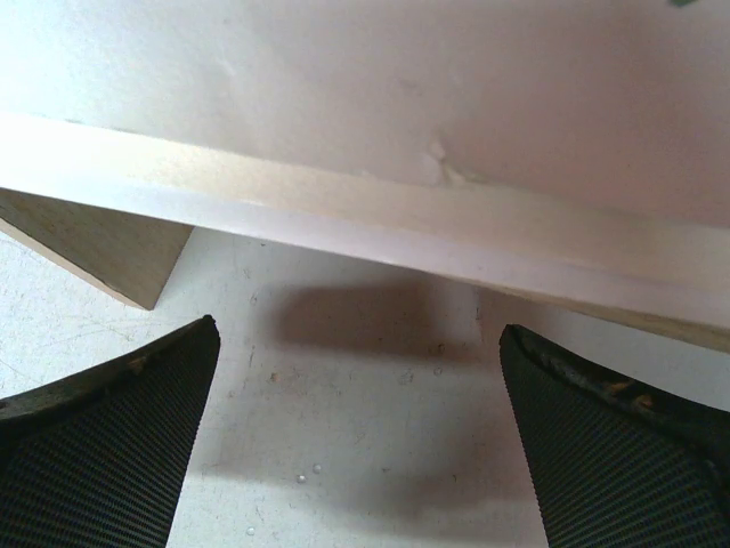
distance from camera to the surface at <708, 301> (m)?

Around 0.045 metres.

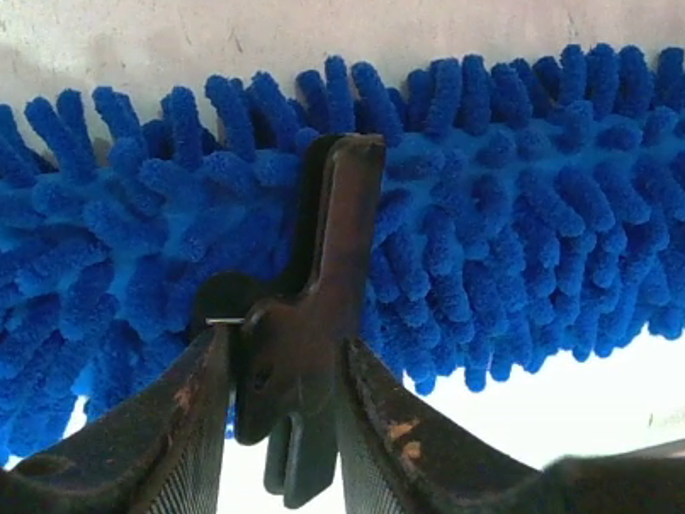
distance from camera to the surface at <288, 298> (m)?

Around 0.152 metres.

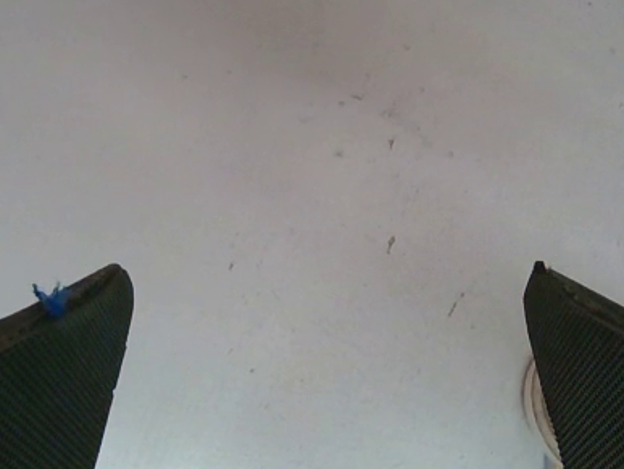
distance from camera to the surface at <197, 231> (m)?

Around 0.364 metres.

